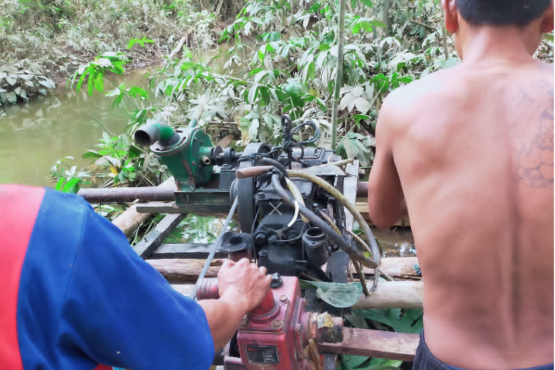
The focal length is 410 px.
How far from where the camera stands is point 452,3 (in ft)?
3.42

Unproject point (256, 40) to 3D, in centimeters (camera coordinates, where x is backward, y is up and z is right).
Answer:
(-684, 239, -35)

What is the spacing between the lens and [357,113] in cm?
457

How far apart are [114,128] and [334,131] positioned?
195 inches

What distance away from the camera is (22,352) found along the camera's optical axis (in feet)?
2.16

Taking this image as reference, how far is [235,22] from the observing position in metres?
4.95

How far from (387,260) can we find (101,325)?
1.96m

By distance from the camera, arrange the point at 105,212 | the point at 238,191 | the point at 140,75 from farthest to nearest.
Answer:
the point at 140,75 > the point at 105,212 > the point at 238,191

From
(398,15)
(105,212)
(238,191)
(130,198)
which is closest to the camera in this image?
(238,191)

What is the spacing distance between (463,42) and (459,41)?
3 centimetres

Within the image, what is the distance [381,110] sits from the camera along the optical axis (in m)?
1.11

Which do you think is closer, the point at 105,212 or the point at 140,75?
the point at 105,212

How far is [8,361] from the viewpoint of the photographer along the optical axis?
2.15ft

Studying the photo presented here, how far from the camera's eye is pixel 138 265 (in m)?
0.81

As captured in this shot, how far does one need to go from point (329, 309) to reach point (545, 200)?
1017 millimetres

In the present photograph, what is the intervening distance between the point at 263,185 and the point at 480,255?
933 mm

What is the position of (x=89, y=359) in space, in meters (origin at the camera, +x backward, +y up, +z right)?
(-0.79, -0.33, -0.36)

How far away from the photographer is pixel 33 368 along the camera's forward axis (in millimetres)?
672

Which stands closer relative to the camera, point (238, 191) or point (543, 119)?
point (543, 119)

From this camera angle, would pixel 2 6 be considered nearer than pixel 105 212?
No

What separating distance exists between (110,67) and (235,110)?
1540mm

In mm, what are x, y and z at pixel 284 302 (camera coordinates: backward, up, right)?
(-1319, -377, 23)

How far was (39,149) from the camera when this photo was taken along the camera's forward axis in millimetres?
6582
